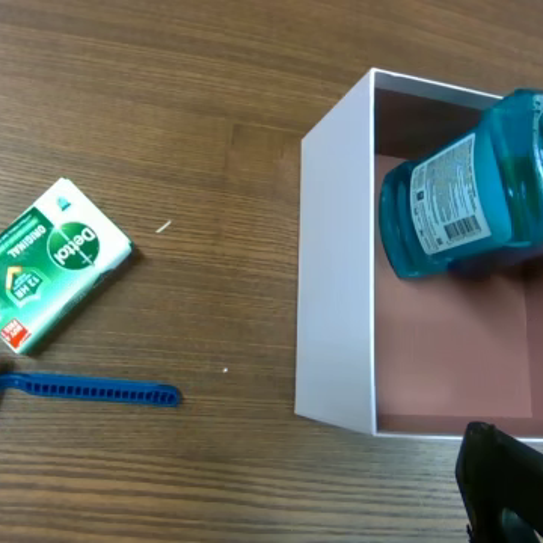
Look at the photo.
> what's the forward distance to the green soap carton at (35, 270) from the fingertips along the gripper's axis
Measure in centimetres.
16.5 cm.
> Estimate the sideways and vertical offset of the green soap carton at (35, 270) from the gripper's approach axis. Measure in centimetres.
Left 10.1 cm, then down 4.2 cm.
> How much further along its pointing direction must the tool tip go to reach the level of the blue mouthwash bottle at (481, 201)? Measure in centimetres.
17.5 cm.
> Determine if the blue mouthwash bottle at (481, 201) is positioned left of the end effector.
No.
